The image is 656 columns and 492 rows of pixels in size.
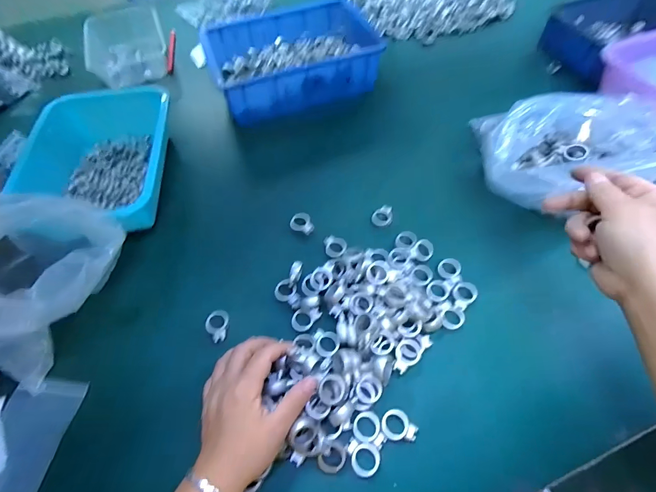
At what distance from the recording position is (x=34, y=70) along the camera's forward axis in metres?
0.665

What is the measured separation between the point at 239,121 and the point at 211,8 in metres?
0.383

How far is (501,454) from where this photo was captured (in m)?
0.331

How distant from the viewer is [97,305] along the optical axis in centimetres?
40.2

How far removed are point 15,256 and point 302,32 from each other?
0.599 m

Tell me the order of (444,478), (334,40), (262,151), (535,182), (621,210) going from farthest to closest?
1. (334,40)
2. (262,151)
3. (535,182)
4. (444,478)
5. (621,210)

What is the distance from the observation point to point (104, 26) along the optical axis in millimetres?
714

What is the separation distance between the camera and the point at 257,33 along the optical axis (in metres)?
0.644

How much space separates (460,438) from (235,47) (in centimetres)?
71.1

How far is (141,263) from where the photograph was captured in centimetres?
43.1

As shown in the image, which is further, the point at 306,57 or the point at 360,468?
the point at 306,57

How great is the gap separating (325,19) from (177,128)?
1.204 feet

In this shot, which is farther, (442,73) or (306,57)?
(442,73)

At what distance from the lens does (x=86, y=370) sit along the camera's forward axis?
0.387 meters

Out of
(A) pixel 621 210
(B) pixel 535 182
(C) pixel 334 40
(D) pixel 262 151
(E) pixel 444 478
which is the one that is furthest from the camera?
(C) pixel 334 40

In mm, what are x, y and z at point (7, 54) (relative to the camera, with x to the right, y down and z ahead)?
(-624, -372, 651)

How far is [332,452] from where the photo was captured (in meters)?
0.320

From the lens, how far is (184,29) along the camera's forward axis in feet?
2.435

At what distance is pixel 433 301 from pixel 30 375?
18.50 inches

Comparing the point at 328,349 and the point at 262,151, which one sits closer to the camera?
the point at 328,349

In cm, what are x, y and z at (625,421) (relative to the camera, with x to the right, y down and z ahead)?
(28.9, 17.1, 32.5)

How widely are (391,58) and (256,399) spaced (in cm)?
72.8

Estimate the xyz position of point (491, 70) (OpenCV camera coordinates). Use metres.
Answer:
(0.350, -0.375, 0.717)
